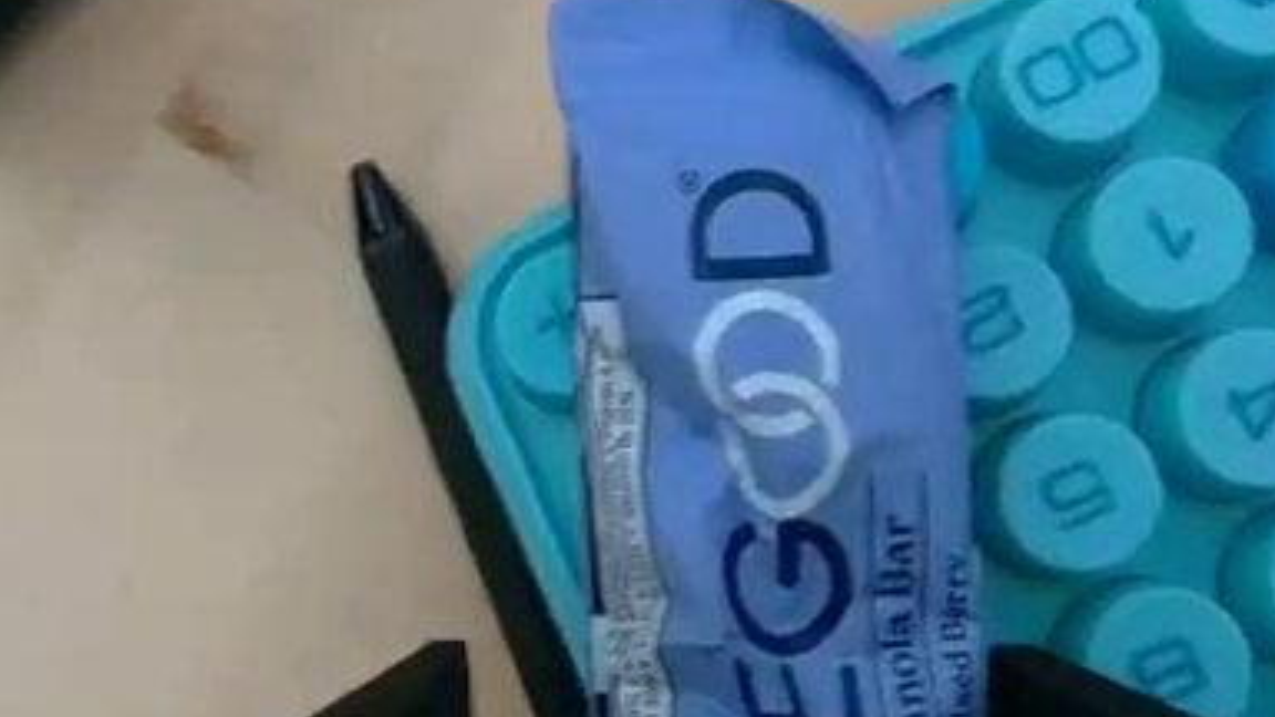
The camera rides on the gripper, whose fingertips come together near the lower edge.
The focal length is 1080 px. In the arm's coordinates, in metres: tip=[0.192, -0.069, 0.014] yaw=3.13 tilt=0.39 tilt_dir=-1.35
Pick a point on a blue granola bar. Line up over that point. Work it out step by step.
Blue granola bar: pixel (781, 466)
Where the gripper would land: (739, 694)
Error right in the image ≈ 0.004 m
Error up in the image ≈ 0.023 m
Image right, in the arm's axes = (cos(yaw), sin(yaw)) = (cos(3.13), sin(3.13)) = (-1.000, 0.012)
Image up, in the arm's axes = (-sin(yaw), cos(yaw)) = (-0.012, -1.000)
Move = error right * image right + error up * image up = 0.004 * (-1.000, 0.012) + 0.023 * (-0.012, -1.000) = (-0.004, -0.023) m
Target = tip + move = (0.192, -0.069) + (-0.004, -0.023) = (0.188, -0.092) m
Length of the move = sqrt((-0.004)^2 + (-0.023)^2) = 0.023 m
Already lined up (within 0.02 m)? 0.023 >= 0.02, so no
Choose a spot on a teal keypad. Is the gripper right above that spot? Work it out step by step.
Teal keypad: pixel (1263, 396)
Where the gripper would land: (739, 694)
Error right in the image ≈ 0.052 m
Error up in the image ≈ 0.031 m
Image right, in the arm's axes = (cos(yaw), sin(yaw)) = (cos(3.13), sin(3.13)) = (-1.000, 0.012)
Image up, in the arm's axes = (-sin(yaw), cos(yaw)) = (-0.012, -1.000)
Move = error right * image right + error up * image up = 0.052 * (-1.000, 0.012) + 0.031 * (-0.012, -1.000) = (-0.052, -0.030) m
Target = tip + move = (0.192, -0.069) + (-0.052, -0.030) = (0.140, -0.099) m
Length of the move = sqrt((-0.052)^2 + (-0.030)^2) = 0.060 m
Lined up (within 0.02 m)? 0.060 >= 0.02, so no
